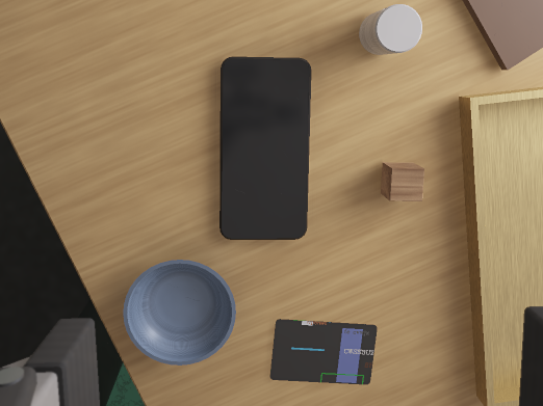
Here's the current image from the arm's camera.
Operator: how much do we shift the wrist sideways to center the fingers on the bowl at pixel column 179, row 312
A rough figure will do. Answer in a sentence.
Robot: That's 0.07 metres left.
Operator: In this image, is the card less than 0.2 metres from the tips of the fingers? Answer yes or no.
Robot: no
Operator: Need to align with the cylinder: what's my horizontal and vertical correction? A rough figure will do. Tell me briefly.
Robot: 0.08 metres right and 0.09 metres up in the gripper frame.
Operator: Is the block at pixel column 402, row 182 right of the gripper or left of it? Answer in a sentence.
Robot: It's right for the block at pixel column 402, row 182.
Operator: Advance the TCP 0.6 metres along its approach direction: would it remain short of the bowl? Answer yes or no.
Robot: no
Operator: How far forward of the tool tip is the cylinder, along the tool axis? A rough figure will do. Answer in a sentence.
Robot: That'd be 0.25 metres.
